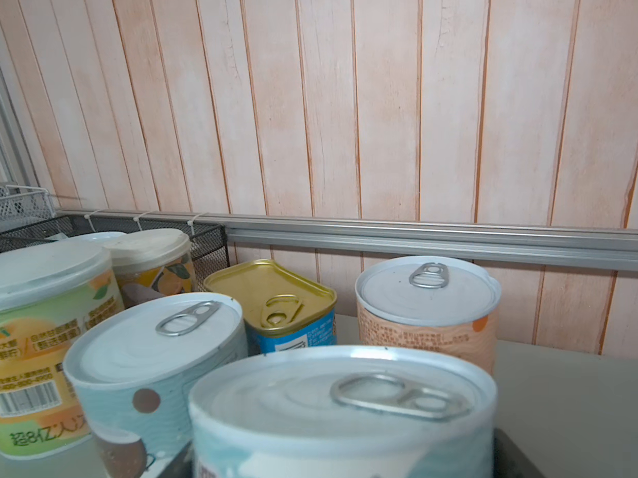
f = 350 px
> Where along the depth axis is the spot at <207, 98>, counting from the camera, in inches?
19.5 inches
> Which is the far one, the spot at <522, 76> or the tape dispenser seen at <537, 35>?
I can't see the tape dispenser here.
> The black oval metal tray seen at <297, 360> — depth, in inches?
This photo doesn't show any black oval metal tray.
> Is the spot at <211, 73> further away from the camera than the blue can seen at <344, 474>? True or false?
true
